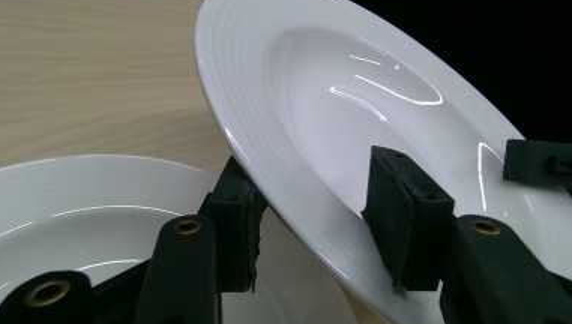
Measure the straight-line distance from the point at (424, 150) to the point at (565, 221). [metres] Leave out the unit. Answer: 0.085
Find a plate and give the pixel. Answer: (332, 92)
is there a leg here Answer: No
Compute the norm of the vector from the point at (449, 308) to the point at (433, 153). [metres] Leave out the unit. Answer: 0.141
